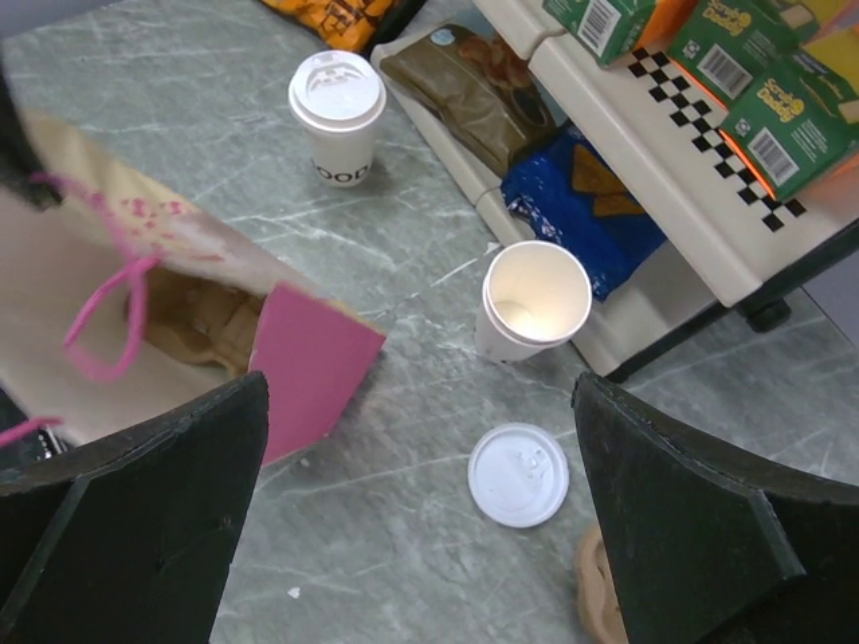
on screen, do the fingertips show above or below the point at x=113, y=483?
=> In the camera image, the fingertips are above the point at x=113, y=483.
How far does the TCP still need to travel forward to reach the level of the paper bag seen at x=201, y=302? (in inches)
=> The paper bag seen at x=201, y=302: 10.0in.
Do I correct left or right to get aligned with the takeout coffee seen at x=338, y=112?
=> My answer: left.
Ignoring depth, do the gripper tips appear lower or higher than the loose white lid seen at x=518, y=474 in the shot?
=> In the shot, the gripper tips appear higher than the loose white lid seen at x=518, y=474.
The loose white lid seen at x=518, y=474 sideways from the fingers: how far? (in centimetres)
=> My estimate is 7.8cm to the right.
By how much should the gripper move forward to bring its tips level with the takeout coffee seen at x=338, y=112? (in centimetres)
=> 36.4cm in the pointing direction.
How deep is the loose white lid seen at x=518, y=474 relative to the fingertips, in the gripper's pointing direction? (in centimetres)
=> About 12.3cm along the axis.
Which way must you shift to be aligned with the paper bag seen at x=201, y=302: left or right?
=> Left for the paper bag seen at x=201, y=302.
